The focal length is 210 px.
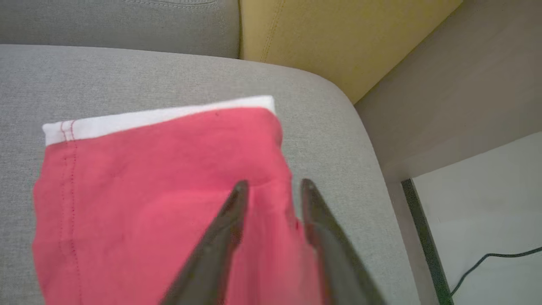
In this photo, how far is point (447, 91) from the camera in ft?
1.194

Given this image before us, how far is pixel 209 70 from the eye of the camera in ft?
0.831

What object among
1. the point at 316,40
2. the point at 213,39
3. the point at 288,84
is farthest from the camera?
the point at 213,39

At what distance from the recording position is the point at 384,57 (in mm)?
362

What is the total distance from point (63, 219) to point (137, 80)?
14.5cm

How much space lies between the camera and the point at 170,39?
341 millimetres

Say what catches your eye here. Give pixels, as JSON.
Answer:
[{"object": "folded red garment", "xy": [147, 190]}]

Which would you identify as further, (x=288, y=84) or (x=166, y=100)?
(x=288, y=84)

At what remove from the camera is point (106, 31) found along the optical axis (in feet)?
1.006

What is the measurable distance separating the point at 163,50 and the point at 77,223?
1.024 feet

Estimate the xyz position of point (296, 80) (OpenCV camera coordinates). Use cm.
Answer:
(3.6, -12.8, 29.9)

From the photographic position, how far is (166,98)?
21.2cm

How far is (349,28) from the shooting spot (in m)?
0.302

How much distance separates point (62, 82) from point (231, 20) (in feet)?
0.935

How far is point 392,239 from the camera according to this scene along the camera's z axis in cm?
23.6

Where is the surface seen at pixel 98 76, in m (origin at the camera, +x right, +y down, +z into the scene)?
(-0.174, -0.095, 0.204)

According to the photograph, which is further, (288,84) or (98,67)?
(288,84)

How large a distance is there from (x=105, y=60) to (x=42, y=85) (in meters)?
0.064
